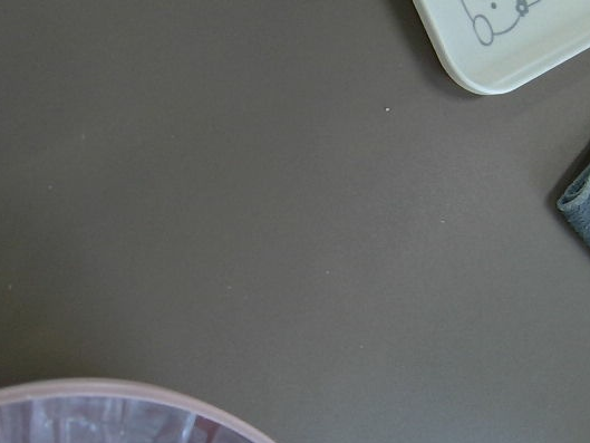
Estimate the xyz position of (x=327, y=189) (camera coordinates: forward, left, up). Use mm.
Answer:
(277, -17, 17)

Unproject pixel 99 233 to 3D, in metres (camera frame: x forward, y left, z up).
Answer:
(0.239, 0.092, -0.006)

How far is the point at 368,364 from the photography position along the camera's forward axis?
28.1 cm

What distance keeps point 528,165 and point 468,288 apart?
8.5 centimetres

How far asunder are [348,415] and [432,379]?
0.176 feet

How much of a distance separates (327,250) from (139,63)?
133mm

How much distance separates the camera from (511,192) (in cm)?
31.5

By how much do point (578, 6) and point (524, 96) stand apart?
2.92 inches

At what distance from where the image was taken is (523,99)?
320 millimetres

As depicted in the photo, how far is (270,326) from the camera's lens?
0.264 meters

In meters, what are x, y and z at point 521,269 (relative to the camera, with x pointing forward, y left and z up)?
(0.315, -0.137, -0.029)

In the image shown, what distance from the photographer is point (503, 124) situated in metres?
0.315

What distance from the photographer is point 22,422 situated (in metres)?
0.172

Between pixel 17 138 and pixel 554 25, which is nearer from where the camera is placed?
pixel 17 138

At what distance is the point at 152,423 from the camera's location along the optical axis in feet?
0.599

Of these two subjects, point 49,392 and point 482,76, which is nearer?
point 49,392

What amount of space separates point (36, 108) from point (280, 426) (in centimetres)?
19.4

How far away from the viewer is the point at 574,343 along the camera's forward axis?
0.326 meters

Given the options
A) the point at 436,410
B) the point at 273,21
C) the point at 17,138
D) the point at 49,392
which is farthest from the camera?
the point at 436,410

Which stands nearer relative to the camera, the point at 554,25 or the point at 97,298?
the point at 97,298

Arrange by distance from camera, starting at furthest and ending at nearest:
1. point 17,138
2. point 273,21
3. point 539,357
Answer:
1. point 539,357
2. point 273,21
3. point 17,138

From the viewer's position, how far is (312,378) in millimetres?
270

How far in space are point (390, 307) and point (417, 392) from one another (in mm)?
51
